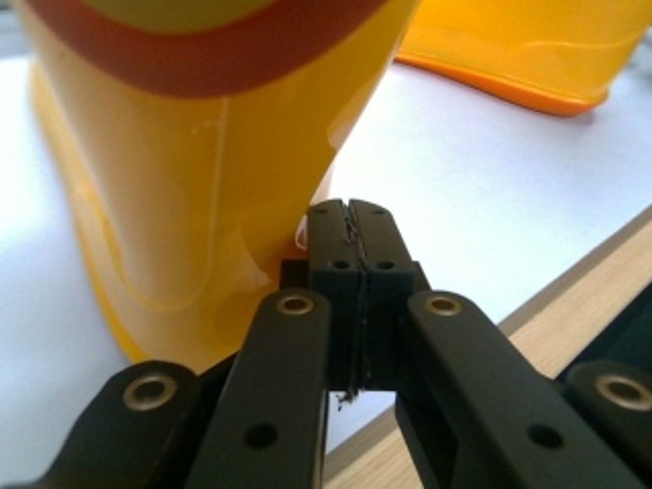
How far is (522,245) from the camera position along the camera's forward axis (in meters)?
0.204

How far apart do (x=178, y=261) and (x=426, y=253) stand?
109 mm

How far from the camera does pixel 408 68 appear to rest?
278 millimetres

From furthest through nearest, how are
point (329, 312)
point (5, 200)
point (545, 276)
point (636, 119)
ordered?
1. point (636, 119)
2. point (545, 276)
3. point (5, 200)
4. point (329, 312)

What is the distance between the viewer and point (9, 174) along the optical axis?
16.6cm

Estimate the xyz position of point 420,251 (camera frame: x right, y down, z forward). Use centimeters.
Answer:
(4.0, 0.3, 18.7)

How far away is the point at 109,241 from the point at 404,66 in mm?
211

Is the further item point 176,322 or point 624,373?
point 176,322

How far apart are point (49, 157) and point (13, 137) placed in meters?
0.019

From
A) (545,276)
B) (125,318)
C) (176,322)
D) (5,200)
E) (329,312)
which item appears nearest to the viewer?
(329,312)

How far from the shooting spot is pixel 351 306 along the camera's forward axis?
3.36 inches

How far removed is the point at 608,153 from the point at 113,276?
0.279 metres

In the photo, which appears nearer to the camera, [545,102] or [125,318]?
[125,318]

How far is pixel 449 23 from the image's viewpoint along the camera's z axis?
25.4 cm

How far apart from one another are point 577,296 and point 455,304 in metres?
0.159

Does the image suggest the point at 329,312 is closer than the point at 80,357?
Yes

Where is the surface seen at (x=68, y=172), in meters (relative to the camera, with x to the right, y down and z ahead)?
(-0.101, -0.028, 0.169)

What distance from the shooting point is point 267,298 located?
0.260ft

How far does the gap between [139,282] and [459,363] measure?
95 mm

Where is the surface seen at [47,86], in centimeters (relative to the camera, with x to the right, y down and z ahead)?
(-12.1, -6.8, 18.6)

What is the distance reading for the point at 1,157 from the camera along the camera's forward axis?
16.9cm

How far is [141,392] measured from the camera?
0.200 feet

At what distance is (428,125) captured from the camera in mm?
245
